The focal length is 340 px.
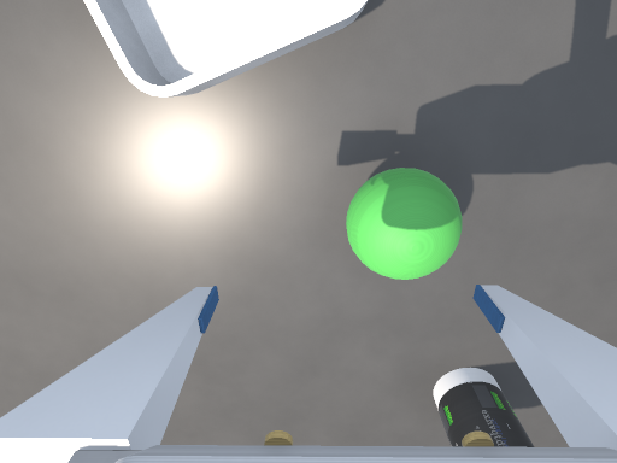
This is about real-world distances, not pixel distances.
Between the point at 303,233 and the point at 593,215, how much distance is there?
0.658ft

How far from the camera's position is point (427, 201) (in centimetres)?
17.3

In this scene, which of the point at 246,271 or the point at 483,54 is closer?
the point at 483,54

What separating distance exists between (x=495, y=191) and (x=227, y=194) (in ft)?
0.602

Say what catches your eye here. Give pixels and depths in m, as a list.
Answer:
- ball (404,223): 0.172 m

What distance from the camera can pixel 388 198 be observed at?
0.177m

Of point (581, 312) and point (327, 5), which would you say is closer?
point (327, 5)

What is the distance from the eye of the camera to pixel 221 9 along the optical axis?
0.623 feet

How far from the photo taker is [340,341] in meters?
0.285

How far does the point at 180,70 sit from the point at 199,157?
0.053 metres

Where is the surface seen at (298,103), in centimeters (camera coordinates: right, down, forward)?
(-0.6, -8.0, 21.1)

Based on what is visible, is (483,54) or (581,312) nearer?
(483,54)

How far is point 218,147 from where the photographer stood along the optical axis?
0.734 ft

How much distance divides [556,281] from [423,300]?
98 mm

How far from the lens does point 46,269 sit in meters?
0.268

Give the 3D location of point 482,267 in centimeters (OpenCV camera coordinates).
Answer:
(12.9, 2.6, 25.2)

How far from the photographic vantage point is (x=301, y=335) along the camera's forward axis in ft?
0.932

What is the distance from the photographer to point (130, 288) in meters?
0.272
